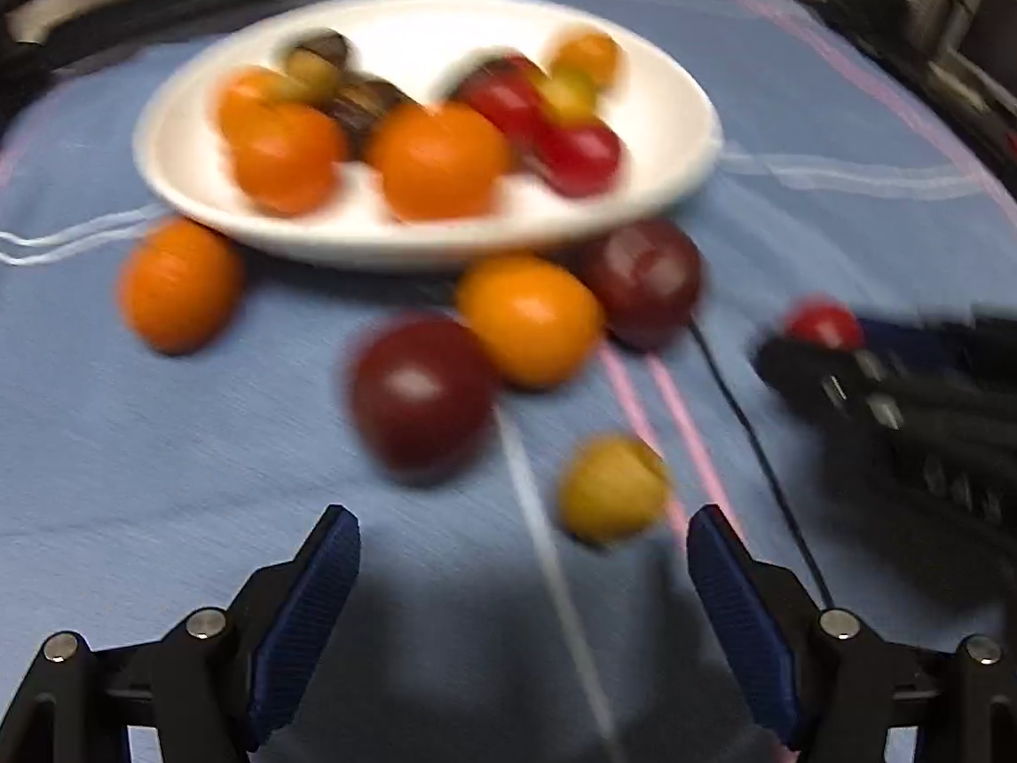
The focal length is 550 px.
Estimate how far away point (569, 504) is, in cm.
12.6
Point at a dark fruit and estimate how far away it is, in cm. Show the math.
Location: (645, 270)
Edge pixels: (621, 228), (676, 333)
Apparent size = sqrt((676 - 621)^2 + (333 - 228)^2) = 119 px
Real size: about 3.4 cm
Distance = focal length * real size / apparent size = 550 * 3.4 / 119 = 15.7 cm
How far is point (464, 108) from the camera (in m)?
0.164
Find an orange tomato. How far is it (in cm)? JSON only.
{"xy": [443, 162], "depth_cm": 15.7}
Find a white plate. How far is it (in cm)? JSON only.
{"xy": [408, 37], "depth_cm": 27.9}
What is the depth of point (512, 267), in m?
0.148
